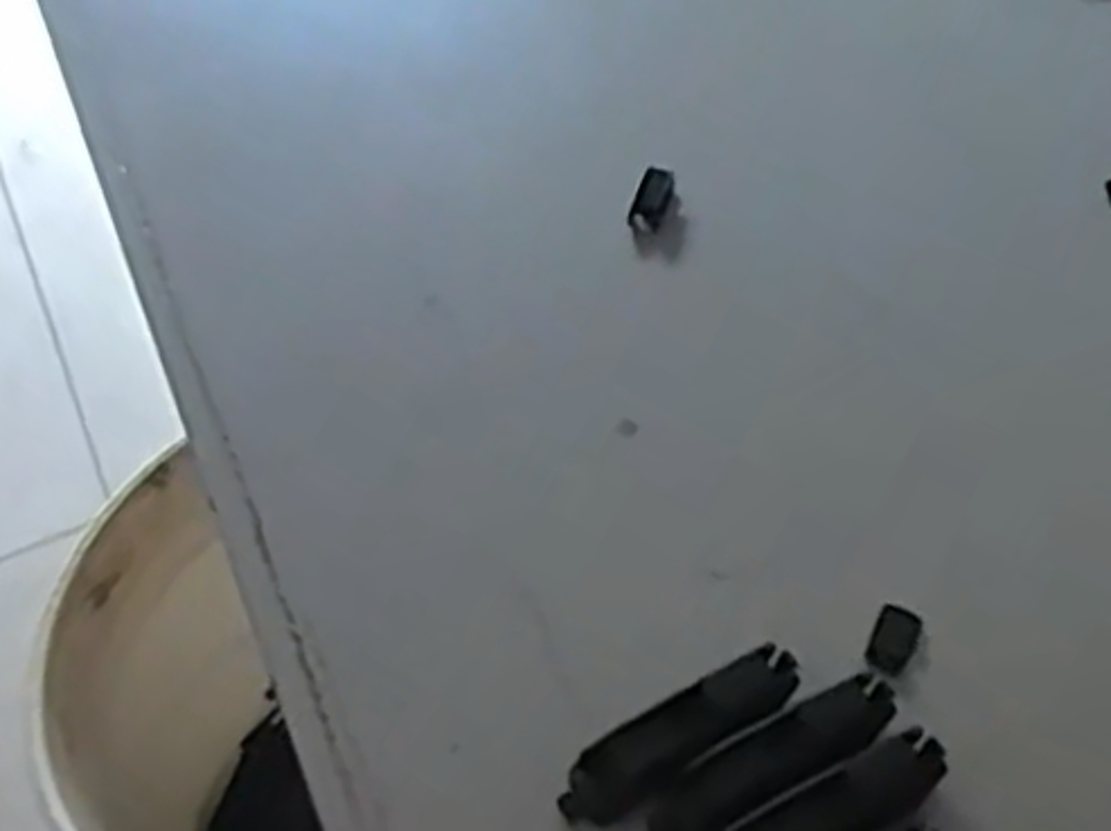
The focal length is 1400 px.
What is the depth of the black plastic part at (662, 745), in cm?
38.3
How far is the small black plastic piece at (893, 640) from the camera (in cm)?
41.7
